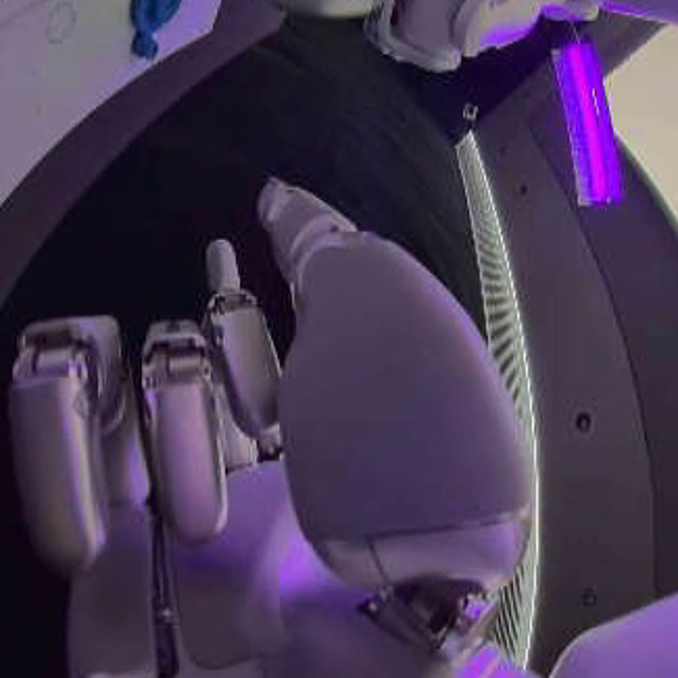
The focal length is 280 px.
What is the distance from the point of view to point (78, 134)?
0.162 meters

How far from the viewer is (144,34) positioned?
146 millimetres

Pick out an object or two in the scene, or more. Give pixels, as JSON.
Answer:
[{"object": "board", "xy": [1, 107]}]

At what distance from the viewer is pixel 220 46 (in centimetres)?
33.7

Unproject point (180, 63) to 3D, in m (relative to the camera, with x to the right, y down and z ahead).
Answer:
(-0.207, -0.293, 0.263)

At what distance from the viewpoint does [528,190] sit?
1.780 meters

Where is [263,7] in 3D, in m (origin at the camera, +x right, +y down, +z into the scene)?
(-0.131, -0.511, 0.377)

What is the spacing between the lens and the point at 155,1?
0.127m

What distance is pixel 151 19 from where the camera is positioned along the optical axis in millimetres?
139

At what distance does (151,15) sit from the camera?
13.6cm

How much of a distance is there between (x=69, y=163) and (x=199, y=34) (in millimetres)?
217

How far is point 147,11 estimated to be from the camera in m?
0.129
